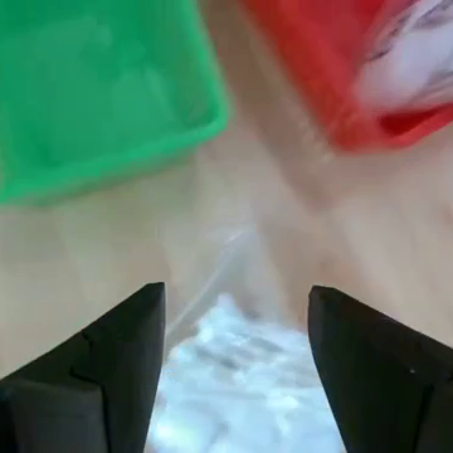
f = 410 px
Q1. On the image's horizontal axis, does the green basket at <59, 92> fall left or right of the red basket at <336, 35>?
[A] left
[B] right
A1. [A] left

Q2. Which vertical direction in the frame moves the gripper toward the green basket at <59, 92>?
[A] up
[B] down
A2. [A] up

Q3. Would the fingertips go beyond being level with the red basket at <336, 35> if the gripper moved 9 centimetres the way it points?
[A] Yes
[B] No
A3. [B] No

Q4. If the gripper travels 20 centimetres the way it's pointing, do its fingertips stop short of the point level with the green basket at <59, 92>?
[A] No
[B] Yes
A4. [A] No

